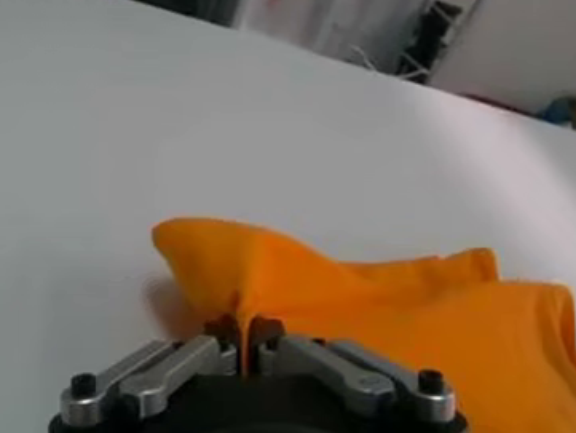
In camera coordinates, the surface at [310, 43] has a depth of 1.632 meters.
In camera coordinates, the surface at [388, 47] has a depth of 2.090 meters.
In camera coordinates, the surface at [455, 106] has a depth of 0.676 meters.
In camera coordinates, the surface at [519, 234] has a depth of 0.485 meters.
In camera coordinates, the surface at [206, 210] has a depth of 0.338 meters.
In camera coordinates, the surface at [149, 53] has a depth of 0.468 meters.
